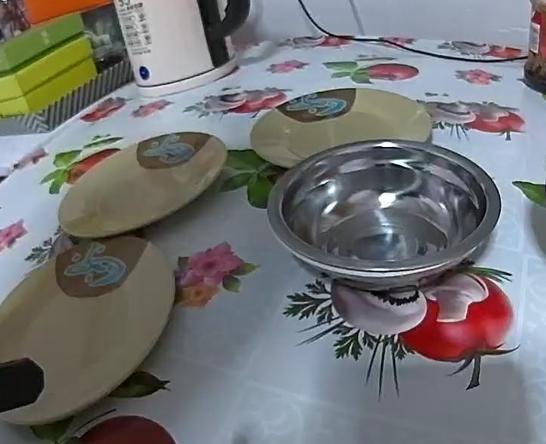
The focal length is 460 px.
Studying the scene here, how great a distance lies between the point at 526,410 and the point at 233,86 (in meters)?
0.497

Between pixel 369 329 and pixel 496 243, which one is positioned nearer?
pixel 369 329

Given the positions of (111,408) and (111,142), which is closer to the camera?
(111,408)

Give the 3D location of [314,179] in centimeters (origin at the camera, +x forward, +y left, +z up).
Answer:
(29.1, -2.5, 2.7)

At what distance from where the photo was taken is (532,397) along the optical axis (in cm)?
17.4

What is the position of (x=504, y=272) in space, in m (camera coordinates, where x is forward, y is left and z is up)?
(0.239, -0.131, -0.024)

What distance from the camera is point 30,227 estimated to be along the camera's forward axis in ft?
1.305

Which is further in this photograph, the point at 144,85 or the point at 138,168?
the point at 144,85

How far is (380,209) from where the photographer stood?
0.969 feet

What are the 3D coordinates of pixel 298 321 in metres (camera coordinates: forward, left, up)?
(0.239, -0.013, -0.052)

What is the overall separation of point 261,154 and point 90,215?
0.146 meters

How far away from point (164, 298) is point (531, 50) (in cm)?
44.9

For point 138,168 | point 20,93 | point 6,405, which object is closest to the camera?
point 6,405

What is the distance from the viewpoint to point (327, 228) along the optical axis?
293 mm

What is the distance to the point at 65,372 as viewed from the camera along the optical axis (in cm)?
23.9

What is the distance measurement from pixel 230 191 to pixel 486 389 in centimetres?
23.8

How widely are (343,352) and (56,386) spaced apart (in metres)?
0.163

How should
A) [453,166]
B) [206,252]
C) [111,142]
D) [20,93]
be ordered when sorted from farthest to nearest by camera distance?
1. [20,93]
2. [111,142]
3. [206,252]
4. [453,166]

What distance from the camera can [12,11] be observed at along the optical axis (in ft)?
2.827

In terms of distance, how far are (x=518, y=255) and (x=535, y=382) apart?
0.295 feet

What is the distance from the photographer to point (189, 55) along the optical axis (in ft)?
1.894

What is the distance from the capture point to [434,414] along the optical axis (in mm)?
180

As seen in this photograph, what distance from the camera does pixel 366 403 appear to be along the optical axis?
0.631ft
